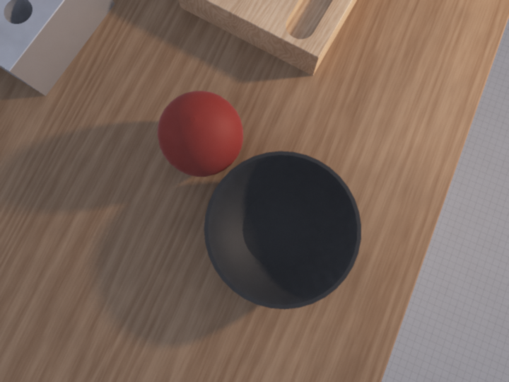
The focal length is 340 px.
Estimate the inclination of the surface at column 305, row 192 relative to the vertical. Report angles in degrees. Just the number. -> 53
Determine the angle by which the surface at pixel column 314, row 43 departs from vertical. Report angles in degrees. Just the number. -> 90
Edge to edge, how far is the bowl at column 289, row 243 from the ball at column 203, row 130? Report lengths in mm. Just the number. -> 6
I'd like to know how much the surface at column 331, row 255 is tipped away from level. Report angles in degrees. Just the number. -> 50
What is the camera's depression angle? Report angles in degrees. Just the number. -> 81
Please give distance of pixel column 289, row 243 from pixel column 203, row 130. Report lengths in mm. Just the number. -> 117
